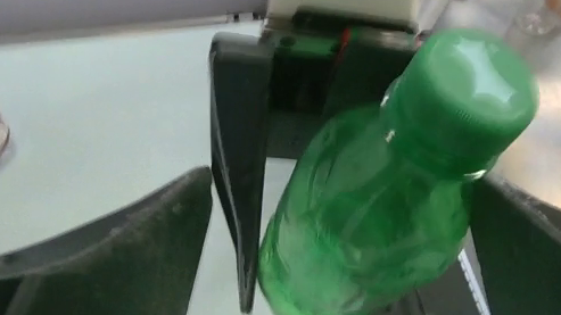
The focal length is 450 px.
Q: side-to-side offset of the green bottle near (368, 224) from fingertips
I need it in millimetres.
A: 8 millimetres to the right.
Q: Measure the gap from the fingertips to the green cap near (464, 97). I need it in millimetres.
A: 68 millimetres.
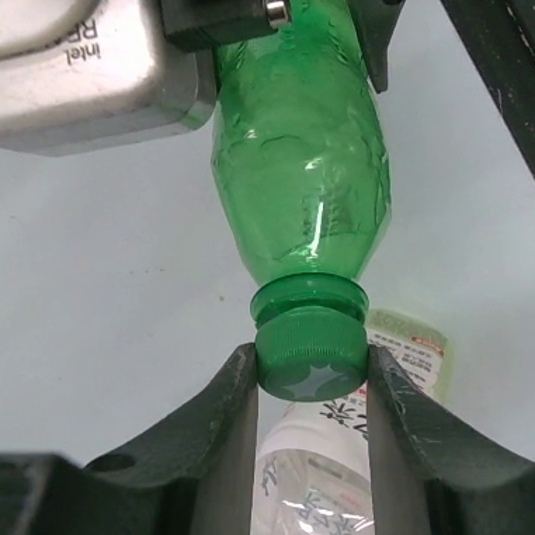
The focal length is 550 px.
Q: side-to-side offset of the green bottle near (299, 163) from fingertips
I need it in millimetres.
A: 5 millimetres to the left.
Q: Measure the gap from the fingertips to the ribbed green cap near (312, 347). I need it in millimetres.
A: 17 millimetres.
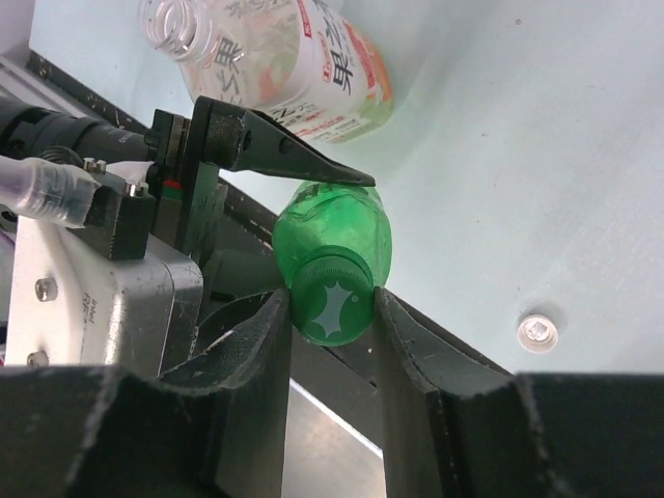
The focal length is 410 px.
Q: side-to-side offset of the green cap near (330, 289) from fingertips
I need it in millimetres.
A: 1 millimetre to the left.
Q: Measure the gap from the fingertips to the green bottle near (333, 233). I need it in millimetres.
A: 37 millimetres.
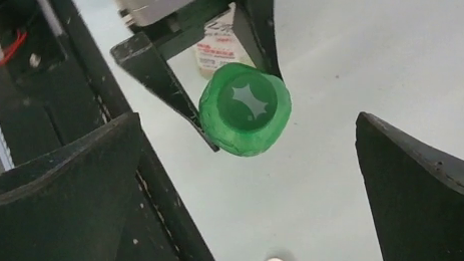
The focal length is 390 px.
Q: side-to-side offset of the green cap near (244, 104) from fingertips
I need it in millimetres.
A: 2 millimetres to the left.
